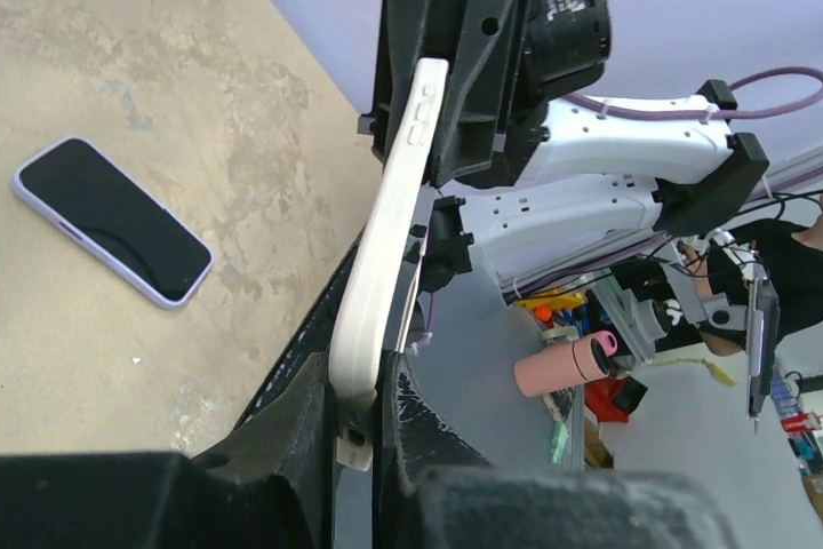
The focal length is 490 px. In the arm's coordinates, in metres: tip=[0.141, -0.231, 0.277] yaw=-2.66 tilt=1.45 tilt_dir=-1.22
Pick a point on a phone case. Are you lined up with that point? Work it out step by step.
Phone case: at (28, 197)
Going straight down, the gripper lands at: (65, 480)
Error right in the picture ≈ -0.085 m
Error up in the picture ≈ 0.179 m
Picture right, in the arm's axes = (cos(yaw), sin(yaw)) = (cos(-2.66), sin(-2.66)) = (-0.886, -0.463)
Picture up, in the arm's axes = (-sin(yaw), cos(yaw)) = (0.463, -0.886)
Move = error right × picture right + error up × picture up = -0.085 × (-0.886, -0.463) + 0.179 × (0.463, -0.886) = (0.158, -0.119) m
New position = tip + move = (0.141, -0.231) + (0.158, -0.119) = (0.299, -0.350) m
Distance to move = √(0.158² + (-0.119)²) = 0.198 m
Lined up (within 0.02 m)? 0.198 ≥ 0.02, so no
